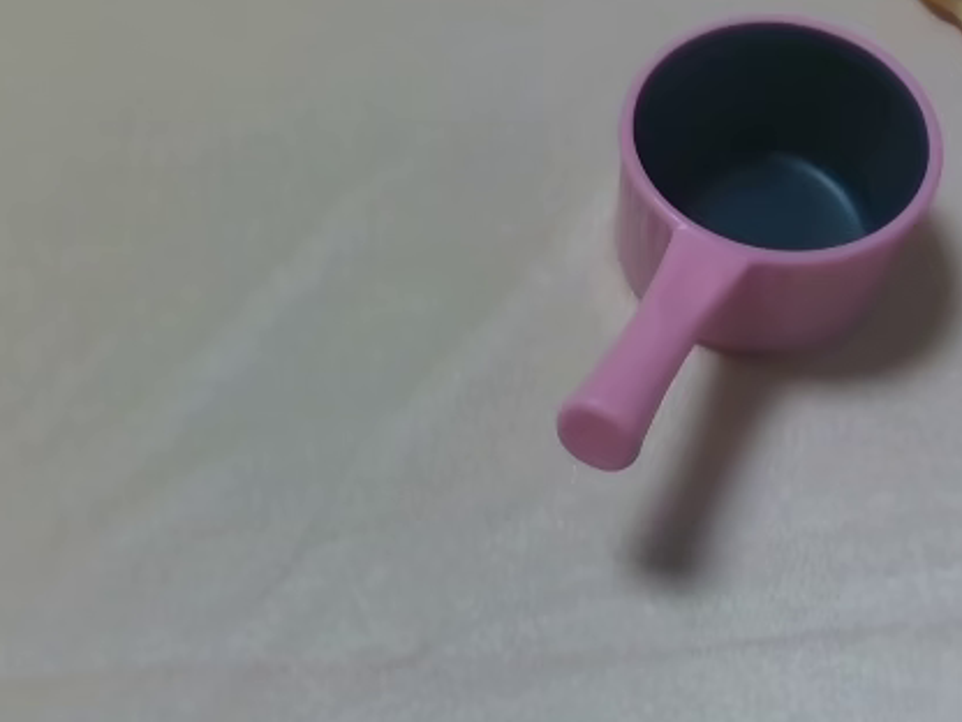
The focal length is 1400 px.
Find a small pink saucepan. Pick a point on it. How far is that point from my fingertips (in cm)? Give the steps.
Where the fingertips would meet: pixel (445, 686), depth ≈ 12.4 cm
Small pink saucepan: pixel (782, 186), depth ≈ 44.1 cm
Forward = object depth − fingertip depth = 44.1 − 12.4 = 31.7 cm
Right of the fingertips ≈ 11.4 cm
Down from the fingertips ≈ -8.0 cm
Distance = √(forward² + right² + down²) = √(31.7² + 11.4² + (-8.0)²) = 34.6 cm
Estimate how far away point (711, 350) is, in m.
0.415
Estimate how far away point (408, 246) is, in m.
0.438
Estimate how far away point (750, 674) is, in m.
0.365
